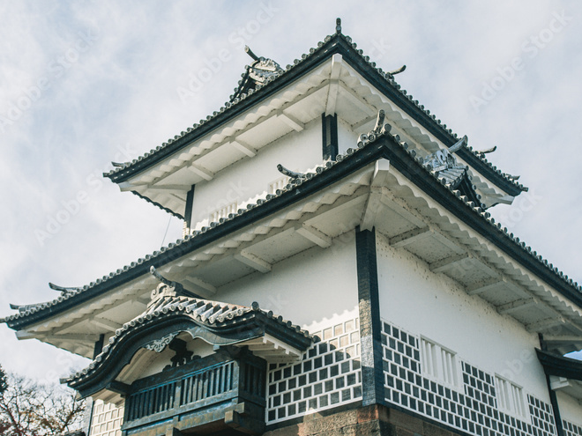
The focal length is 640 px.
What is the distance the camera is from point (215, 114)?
1256 centimetres

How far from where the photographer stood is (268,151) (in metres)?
12.8

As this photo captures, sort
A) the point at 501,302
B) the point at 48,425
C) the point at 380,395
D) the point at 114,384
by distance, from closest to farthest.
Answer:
the point at 380,395, the point at 114,384, the point at 501,302, the point at 48,425

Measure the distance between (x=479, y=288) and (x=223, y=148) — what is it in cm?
566

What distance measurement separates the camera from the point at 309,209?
8.87 m

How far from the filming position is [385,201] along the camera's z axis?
8790 mm

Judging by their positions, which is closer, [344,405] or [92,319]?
[344,405]

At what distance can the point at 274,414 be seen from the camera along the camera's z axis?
27.9 feet

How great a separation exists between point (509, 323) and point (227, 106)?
6597 millimetres

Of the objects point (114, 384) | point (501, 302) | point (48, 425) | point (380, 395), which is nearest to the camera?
point (380, 395)

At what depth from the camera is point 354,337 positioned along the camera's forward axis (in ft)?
27.6

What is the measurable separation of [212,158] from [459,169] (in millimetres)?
4991

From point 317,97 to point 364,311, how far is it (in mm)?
4790

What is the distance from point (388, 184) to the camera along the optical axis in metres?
8.53

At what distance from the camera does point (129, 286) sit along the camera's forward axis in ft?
34.7

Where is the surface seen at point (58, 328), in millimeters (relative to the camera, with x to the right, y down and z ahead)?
(-4280, 2028, 11761)

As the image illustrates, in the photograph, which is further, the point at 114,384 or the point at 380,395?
the point at 114,384

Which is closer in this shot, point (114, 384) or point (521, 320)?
point (114, 384)

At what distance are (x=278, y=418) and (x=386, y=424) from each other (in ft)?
5.14

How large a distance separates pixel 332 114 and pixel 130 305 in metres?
5.02

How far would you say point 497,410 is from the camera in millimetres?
9840

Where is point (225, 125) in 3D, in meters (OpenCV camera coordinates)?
(-1.28, -1.80, 12.53)

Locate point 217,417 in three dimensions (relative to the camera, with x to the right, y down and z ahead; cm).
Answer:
(-95, 258, 826)
